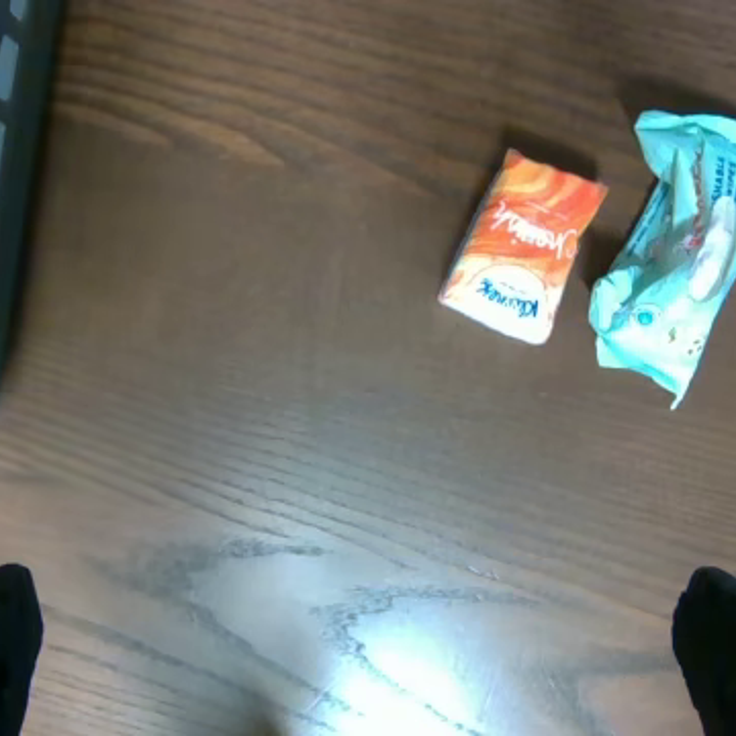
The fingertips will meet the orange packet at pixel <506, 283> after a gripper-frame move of 6.6 cm to the right, 2.1 cm down and 20.4 cm forward.
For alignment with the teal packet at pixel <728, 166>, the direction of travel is right.
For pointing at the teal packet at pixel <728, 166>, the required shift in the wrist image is up.
